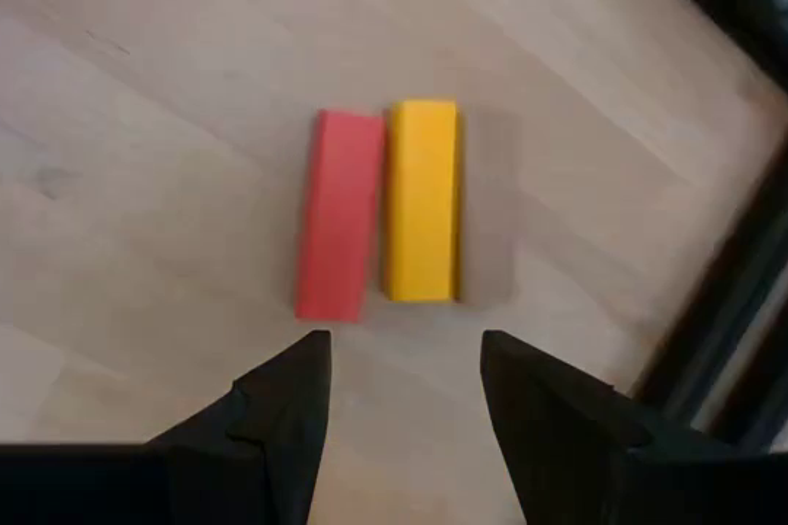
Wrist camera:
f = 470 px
**fingertips—the red block at (340,215) distance (cm)? Reply in plain English.**
Straight-line range from the fingertips to the red block at (340,215): 8.0 cm.

